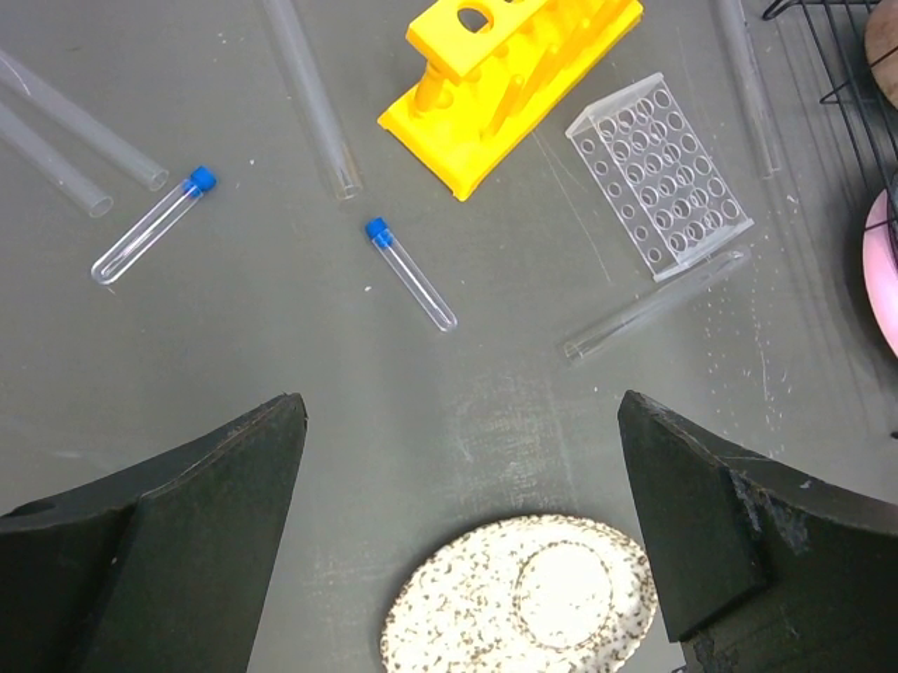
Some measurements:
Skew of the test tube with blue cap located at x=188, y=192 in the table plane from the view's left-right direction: 50°
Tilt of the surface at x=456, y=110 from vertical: 89°
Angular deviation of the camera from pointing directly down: 19°
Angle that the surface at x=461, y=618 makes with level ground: 1°
